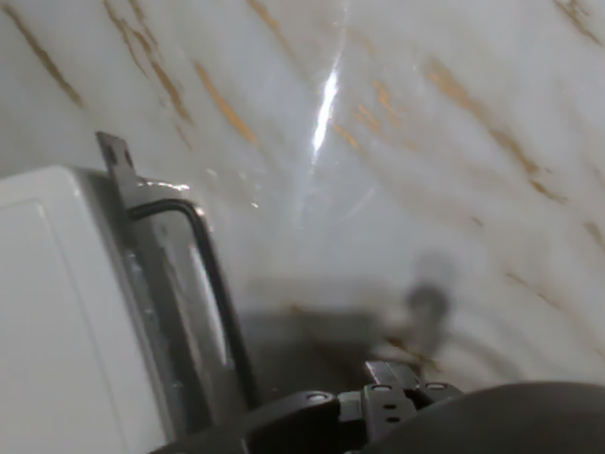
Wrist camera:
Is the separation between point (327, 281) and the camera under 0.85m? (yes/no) Yes
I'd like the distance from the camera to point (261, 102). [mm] 428
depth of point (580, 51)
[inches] 16.9
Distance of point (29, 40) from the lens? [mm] 425
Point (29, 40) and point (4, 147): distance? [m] 0.076
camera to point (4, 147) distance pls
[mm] 428
